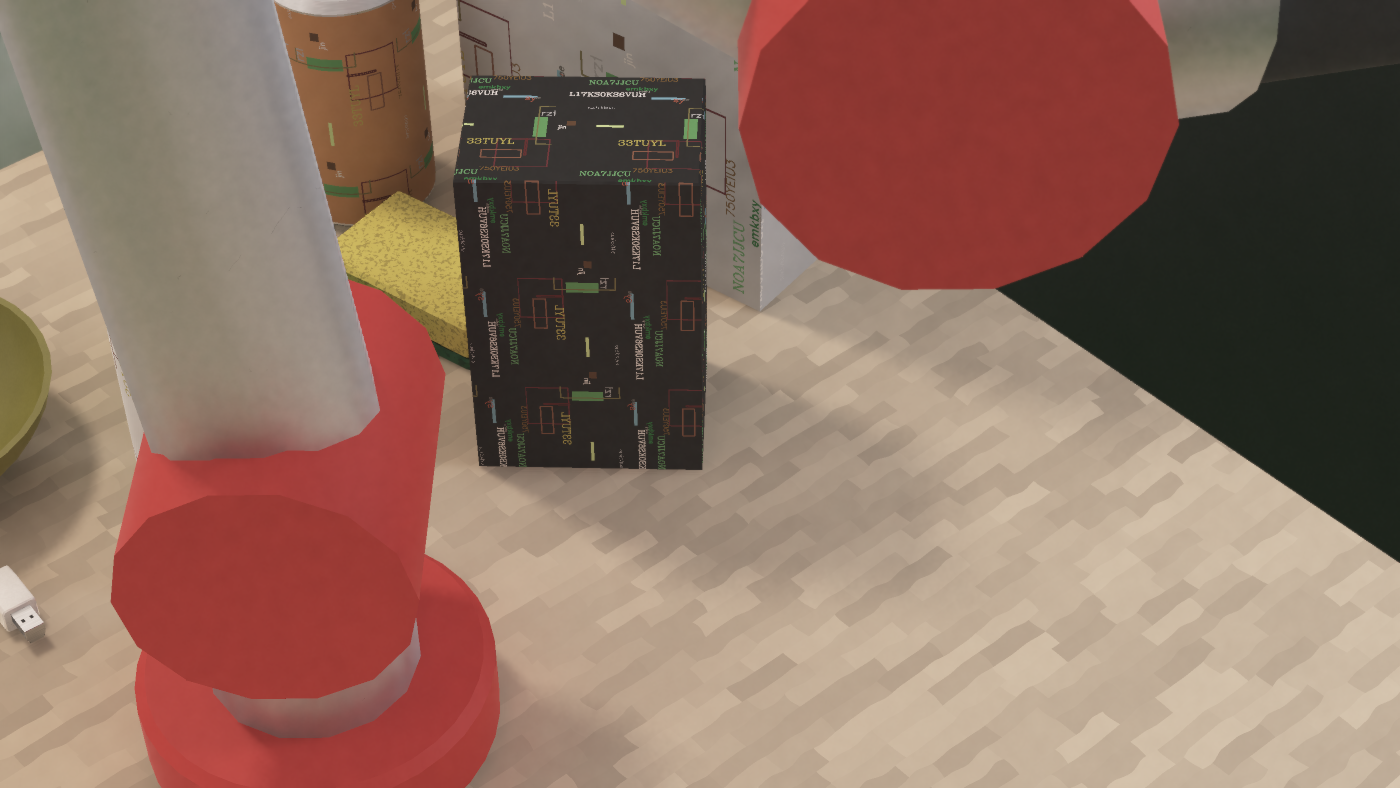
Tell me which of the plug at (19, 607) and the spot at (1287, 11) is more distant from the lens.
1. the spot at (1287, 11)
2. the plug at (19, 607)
2
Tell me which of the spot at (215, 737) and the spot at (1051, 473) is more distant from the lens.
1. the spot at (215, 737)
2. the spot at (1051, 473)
2
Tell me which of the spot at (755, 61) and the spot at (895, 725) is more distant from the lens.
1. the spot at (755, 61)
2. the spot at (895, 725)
2
